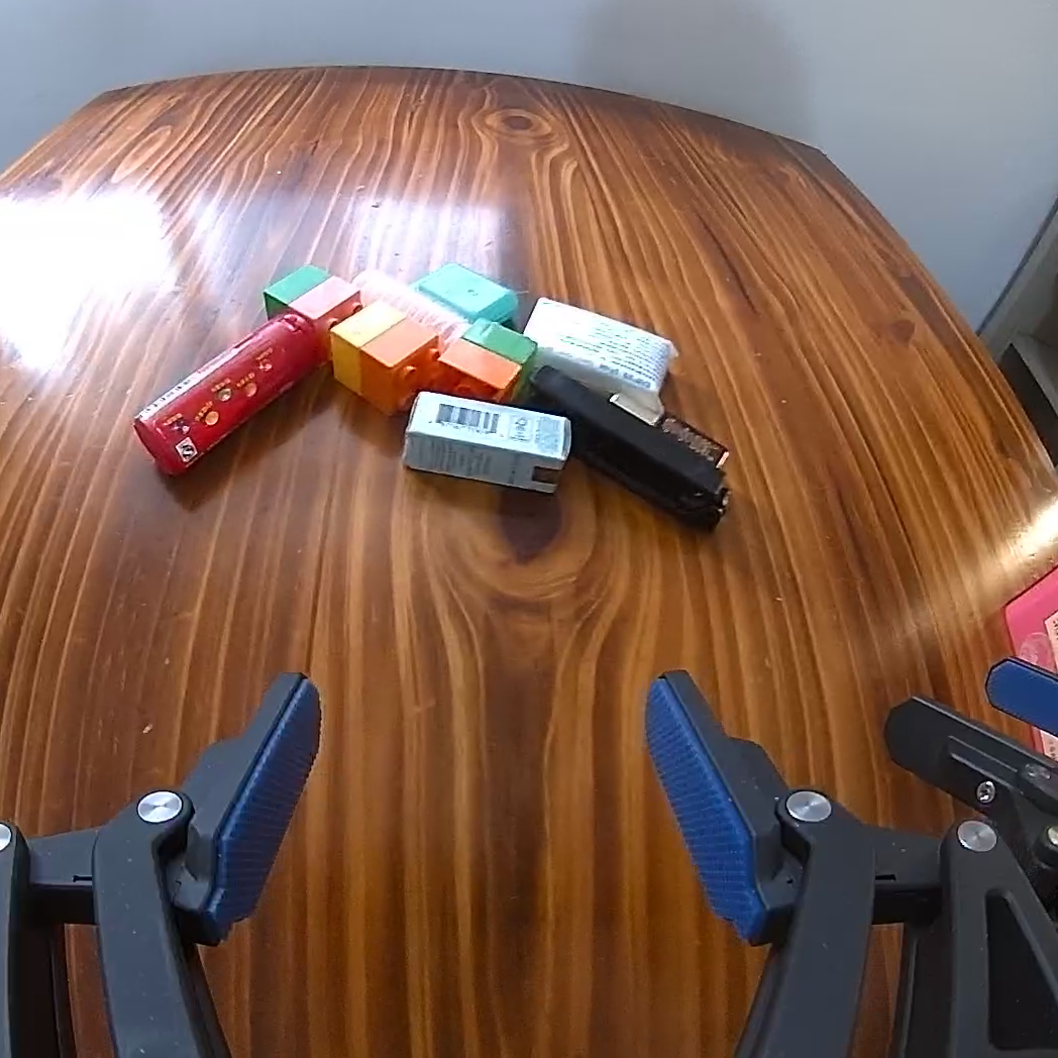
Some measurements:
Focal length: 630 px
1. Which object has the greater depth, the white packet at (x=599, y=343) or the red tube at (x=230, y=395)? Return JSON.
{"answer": "white packet"}
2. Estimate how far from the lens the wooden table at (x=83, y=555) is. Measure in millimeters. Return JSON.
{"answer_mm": 221}
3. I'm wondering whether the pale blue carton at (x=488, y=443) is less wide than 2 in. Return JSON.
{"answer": true}
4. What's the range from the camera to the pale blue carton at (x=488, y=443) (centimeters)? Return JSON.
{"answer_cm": 24.4}
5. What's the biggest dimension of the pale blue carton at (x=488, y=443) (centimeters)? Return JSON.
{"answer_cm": 6.5}
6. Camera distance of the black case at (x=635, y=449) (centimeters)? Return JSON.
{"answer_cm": 25.1}
